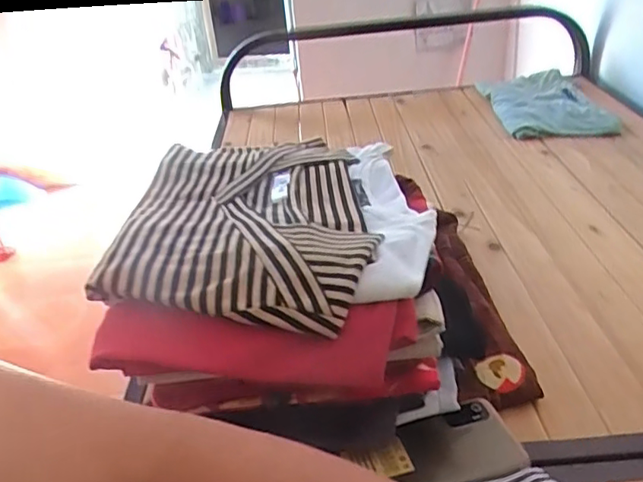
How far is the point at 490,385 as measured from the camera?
0.495 metres

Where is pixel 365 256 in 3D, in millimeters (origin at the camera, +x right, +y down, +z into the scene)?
(31, 11, 404)

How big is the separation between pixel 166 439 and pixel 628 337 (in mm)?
491

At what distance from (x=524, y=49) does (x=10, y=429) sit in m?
1.920

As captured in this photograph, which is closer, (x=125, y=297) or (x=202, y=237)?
(x=125, y=297)

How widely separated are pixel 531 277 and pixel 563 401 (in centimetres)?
17.9

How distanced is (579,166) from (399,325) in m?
0.664

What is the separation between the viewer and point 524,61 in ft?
6.248

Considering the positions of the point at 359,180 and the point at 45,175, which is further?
the point at 45,175

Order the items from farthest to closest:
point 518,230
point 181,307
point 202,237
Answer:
point 518,230 → point 202,237 → point 181,307

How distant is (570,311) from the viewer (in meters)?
0.595

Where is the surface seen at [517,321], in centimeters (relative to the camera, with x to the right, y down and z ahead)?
(19.4, 8.0, 57.0)

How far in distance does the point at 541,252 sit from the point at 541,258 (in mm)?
14

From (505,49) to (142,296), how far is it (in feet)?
5.756

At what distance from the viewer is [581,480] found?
17.03 inches

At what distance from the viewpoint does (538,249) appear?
69.0 cm

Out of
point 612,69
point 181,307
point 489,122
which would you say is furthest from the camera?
point 612,69

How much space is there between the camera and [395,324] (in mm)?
382

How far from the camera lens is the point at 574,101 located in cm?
109.6

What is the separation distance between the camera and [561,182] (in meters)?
0.871

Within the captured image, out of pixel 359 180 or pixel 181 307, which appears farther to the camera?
pixel 359 180

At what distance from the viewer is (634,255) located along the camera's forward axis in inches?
26.72

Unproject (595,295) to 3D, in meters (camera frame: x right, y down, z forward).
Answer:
(0.295, 0.058, 0.622)
